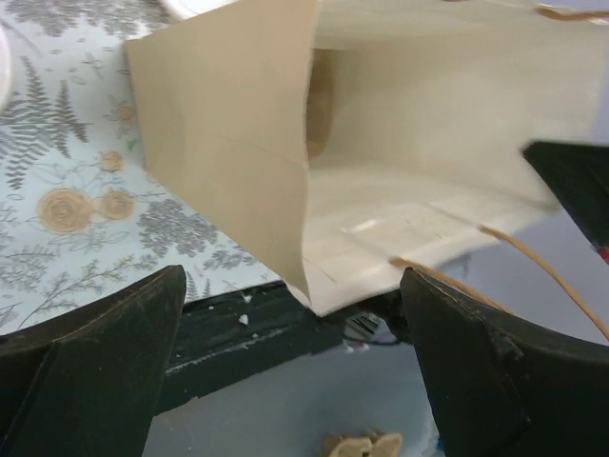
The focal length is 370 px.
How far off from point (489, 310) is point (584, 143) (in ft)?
0.687

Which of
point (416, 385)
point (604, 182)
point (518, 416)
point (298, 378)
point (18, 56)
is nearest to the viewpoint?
point (518, 416)

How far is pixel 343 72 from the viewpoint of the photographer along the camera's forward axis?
35.2 cm

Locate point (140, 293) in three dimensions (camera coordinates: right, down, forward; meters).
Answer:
(-0.046, 0.018, 0.110)

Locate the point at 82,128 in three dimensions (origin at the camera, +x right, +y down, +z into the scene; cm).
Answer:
(-17.9, -8.7, 30.8)

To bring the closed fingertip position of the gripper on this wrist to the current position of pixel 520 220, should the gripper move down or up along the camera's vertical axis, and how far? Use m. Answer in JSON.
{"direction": "up", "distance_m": 0.026}

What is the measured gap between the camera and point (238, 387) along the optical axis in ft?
1.602

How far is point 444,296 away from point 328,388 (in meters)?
0.552

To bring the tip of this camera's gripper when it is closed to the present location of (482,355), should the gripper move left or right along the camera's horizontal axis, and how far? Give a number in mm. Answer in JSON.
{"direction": "right", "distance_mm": 45}

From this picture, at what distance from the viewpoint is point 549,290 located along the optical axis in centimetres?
65.6

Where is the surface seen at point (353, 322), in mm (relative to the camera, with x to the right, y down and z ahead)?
(90, 144, 596)

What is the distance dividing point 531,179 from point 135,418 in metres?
0.282

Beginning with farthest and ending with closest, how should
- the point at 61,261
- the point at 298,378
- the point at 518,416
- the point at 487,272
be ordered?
the point at 487,272, the point at 298,378, the point at 61,261, the point at 518,416

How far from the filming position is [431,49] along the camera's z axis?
28.1 centimetres

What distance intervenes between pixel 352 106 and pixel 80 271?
0.974 feet

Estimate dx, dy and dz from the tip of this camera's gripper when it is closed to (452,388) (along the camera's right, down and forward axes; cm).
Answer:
(4.5, 2.6, -4.6)

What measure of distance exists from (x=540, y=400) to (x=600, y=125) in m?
0.668

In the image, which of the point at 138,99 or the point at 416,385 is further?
the point at 416,385

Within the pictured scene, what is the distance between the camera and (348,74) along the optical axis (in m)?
0.346

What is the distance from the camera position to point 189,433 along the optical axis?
0.460 m

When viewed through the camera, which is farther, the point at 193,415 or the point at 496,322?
the point at 193,415

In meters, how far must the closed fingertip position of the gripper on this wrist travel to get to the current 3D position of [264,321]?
0.354

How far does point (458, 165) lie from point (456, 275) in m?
0.520

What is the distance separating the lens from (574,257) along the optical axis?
615mm

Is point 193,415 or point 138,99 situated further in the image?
point 193,415

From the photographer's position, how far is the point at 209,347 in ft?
1.464

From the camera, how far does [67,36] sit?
28.6 cm
